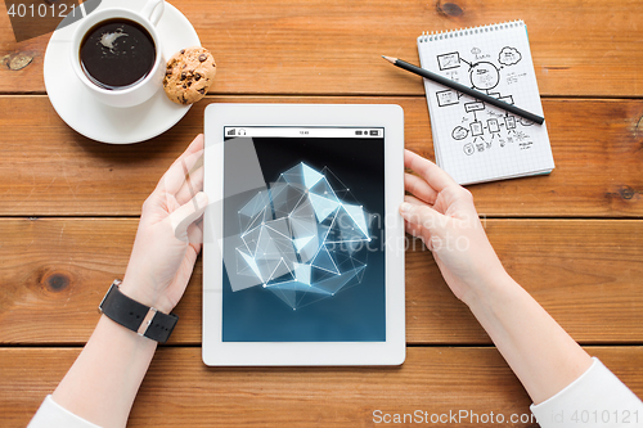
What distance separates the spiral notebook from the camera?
49 cm
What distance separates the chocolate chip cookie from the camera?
44 cm
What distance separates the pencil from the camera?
48 cm
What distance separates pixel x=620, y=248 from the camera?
49 cm
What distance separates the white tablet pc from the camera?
46 cm
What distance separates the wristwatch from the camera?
44 cm
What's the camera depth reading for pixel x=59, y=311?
47 cm
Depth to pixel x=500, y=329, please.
45 cm
